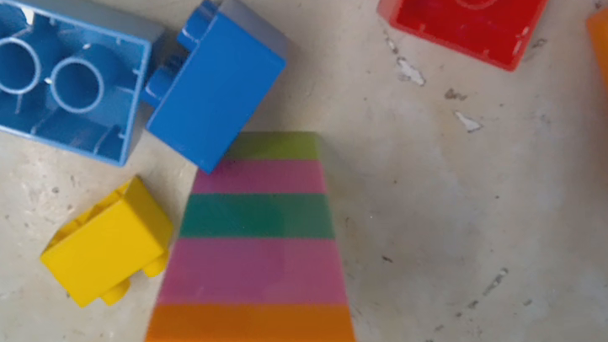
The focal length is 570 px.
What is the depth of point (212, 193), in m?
0.125
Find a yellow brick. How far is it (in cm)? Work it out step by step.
Pixel: (113, 240)
Endpoints: (61, 283), (164, 213)
Apparent size = √((164 - 61)² + (283 - 213)²) = 125 px
Physical size ≈ 3.4 cm
Depth = focal length × physical size / apparent size = 570 × 3.4 / 125 = 15.5 cm
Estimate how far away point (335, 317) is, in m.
0.086
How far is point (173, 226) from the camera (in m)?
0.170
